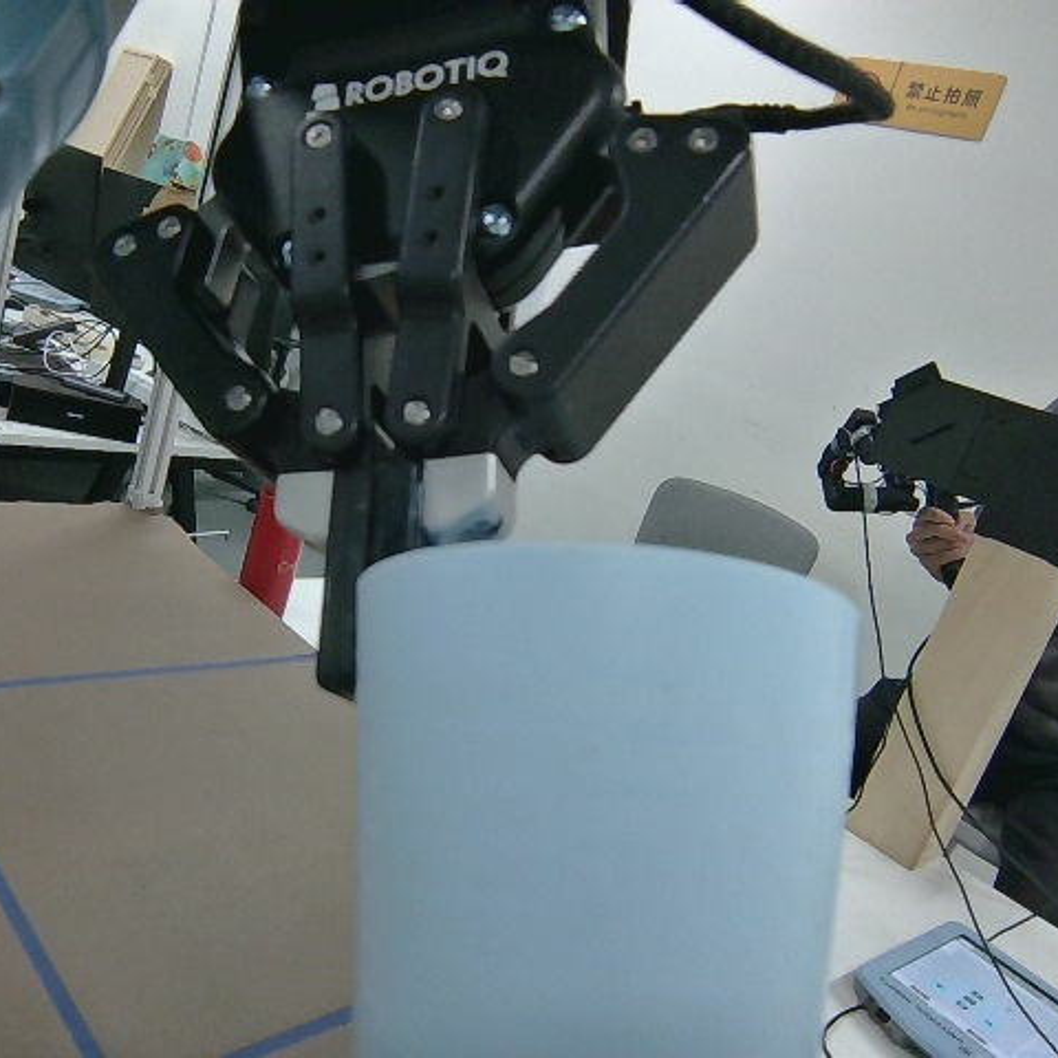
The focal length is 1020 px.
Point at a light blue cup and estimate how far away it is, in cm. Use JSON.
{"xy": [605, 743], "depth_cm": 12.0}
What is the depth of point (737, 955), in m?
0.12
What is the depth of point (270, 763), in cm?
83.0
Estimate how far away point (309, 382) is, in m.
0.18
